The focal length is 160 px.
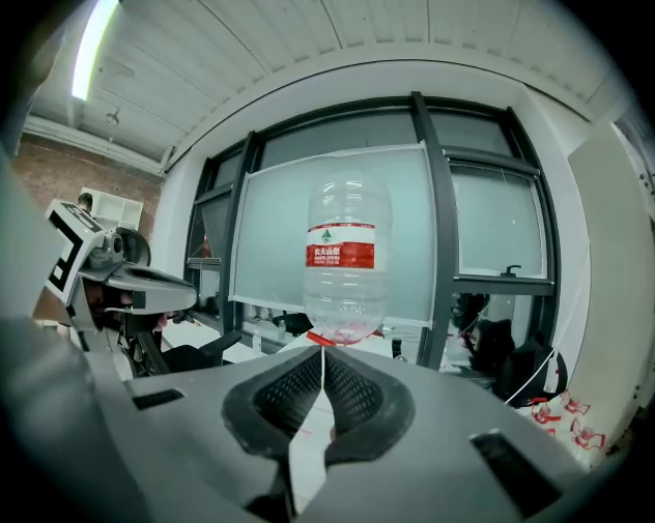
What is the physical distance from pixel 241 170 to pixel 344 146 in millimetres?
980

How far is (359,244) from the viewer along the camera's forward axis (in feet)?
1.077

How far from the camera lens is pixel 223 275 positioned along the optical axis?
4.043 ft

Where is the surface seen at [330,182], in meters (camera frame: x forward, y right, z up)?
(0.369, 0.006, 0.198)

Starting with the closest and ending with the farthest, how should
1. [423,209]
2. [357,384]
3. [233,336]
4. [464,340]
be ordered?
1. [357,384]
2. [233,336]
3. [423,209]
4. [464,340]

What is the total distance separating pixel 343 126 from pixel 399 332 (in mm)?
1702

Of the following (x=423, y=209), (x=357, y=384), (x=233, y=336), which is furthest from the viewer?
(x=423, y=209)

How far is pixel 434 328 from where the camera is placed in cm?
70.8

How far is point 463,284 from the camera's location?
683 mm

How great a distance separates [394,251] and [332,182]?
665 mm

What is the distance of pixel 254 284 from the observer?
121.9 cm

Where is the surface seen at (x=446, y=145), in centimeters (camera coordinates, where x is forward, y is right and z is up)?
(73.4, 76.8, 75.8)

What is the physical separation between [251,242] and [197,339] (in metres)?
0.964

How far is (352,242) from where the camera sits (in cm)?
32.9

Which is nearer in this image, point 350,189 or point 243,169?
point 350,189

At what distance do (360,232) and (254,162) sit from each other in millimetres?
1643

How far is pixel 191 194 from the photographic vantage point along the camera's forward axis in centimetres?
151.3

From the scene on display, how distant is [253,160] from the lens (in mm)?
1373

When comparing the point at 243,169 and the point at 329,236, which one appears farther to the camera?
the point at 243,169

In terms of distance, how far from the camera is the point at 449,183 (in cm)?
72.8

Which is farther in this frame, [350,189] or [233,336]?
[233,336]

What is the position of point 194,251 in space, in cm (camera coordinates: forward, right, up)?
(158.1, -163.4, 13.3)

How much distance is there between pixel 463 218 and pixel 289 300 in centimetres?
127.3
